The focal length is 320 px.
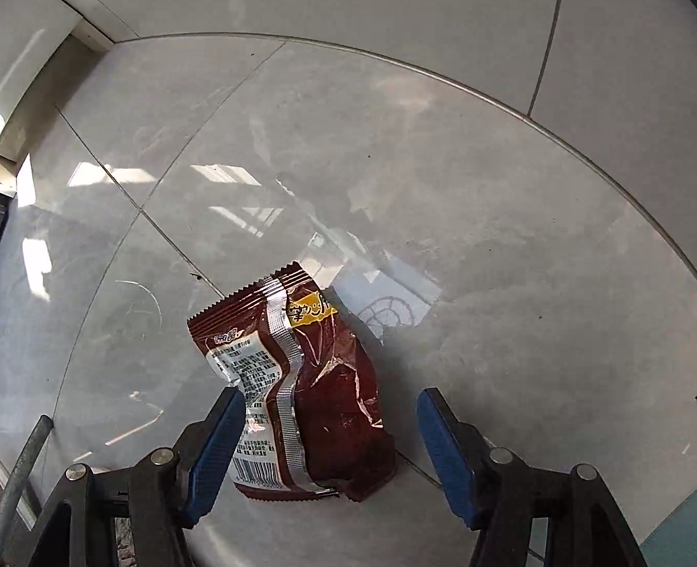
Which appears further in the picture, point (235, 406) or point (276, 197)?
point (276, 197)

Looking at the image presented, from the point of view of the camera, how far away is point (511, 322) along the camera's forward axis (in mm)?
143

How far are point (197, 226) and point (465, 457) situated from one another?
0.690 feet

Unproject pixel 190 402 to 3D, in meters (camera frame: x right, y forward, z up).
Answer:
(-0.104, 0.181, -0.077)

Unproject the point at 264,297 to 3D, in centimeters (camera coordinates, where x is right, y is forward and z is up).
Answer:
(-4.3, 16.0, -0.7)

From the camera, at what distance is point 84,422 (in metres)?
0.202

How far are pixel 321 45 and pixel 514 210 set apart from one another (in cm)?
19.5

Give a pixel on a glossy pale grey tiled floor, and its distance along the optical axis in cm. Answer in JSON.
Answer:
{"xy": [439, 170], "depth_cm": 16.9}

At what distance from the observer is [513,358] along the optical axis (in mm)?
140

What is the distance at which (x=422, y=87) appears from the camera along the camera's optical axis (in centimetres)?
18.1

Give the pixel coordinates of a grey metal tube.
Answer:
(11, 494)

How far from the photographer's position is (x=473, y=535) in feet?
0.416

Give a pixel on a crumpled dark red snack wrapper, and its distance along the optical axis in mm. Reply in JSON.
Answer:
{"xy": [303, 396], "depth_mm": 145}

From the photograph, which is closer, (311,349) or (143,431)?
(311,349)

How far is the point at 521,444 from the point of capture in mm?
130

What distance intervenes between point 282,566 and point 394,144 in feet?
0.919

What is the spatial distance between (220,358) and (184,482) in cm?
10.6

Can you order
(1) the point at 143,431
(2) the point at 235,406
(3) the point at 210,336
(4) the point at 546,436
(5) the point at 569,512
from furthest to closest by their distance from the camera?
1. (1) the point at 143,431
2. (3) the point at 210,336
3. (4) the point at 546,436
4. (2) the point at 235,406
5. (5) the point at 569,512

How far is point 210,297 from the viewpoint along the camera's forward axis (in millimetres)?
191

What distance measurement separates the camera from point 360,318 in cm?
16.6
